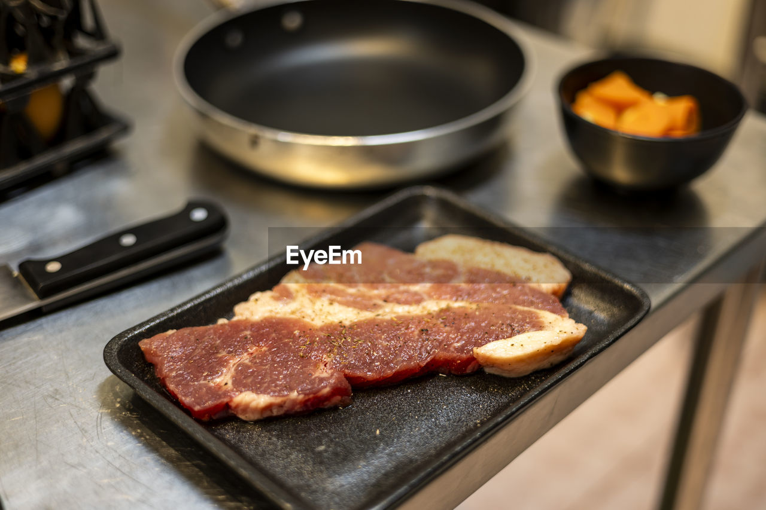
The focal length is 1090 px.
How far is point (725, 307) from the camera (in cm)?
85.4
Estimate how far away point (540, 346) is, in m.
0.64
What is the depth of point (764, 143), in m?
0.88
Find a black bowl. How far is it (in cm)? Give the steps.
Position in the image: (644, 150)
Opposite edges: (566, 131), (741, 118)
Apparent size = √((741 - 566)² + (131 - 118)²) = 175 px
Actual size ≈ 12.5 cm
Distance = focal length · actual size / apparent size = 1090 · 12.5 / 175 = 77.9 cm
